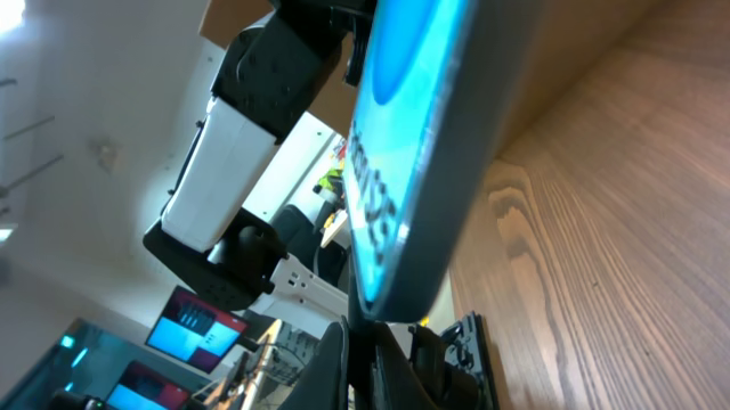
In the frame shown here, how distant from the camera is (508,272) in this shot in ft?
2.097

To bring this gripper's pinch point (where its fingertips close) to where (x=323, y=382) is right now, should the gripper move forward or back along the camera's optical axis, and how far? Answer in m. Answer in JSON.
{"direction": "back", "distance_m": 0.032}

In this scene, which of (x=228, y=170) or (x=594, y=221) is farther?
(x=594, y=221)

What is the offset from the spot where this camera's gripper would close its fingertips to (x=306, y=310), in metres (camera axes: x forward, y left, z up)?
(0.314, 0.061, -0.083)

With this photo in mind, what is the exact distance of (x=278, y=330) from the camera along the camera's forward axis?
1721 millimetres

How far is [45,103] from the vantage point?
3.029 meters

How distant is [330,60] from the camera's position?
235 mm

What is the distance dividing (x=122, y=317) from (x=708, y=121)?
195.94 inches

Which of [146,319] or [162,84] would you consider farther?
[146,319]

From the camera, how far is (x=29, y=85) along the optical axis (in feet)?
9.695

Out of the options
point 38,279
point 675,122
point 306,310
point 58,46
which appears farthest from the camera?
point 38,279

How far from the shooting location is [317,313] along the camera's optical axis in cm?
41.3

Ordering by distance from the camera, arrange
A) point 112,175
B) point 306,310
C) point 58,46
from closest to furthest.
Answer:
point 306,310, point 58,46, point 112,175

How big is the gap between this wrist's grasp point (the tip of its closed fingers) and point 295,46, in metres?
0.182

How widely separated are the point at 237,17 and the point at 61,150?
3.428 m

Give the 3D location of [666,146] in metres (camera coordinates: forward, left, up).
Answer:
(0.500, -0.416, 0.079)

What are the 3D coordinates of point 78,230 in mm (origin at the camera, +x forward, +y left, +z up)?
(3619, 2801, -264)

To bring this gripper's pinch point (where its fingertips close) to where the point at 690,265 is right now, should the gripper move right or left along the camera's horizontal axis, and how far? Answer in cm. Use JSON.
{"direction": "right", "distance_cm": 35.3}

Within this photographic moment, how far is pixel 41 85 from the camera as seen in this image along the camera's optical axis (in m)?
2.958

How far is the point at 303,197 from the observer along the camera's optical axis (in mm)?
3136

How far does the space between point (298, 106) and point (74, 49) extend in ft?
11.555

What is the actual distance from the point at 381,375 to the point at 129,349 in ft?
16.672

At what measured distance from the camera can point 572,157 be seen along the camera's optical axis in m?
0.661

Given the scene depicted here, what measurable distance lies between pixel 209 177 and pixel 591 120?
0.666m

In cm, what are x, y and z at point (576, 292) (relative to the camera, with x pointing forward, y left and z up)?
(49.9, -29.2, -12.0)

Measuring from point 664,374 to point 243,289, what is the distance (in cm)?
42.5

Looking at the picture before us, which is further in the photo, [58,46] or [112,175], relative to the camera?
[112,175]
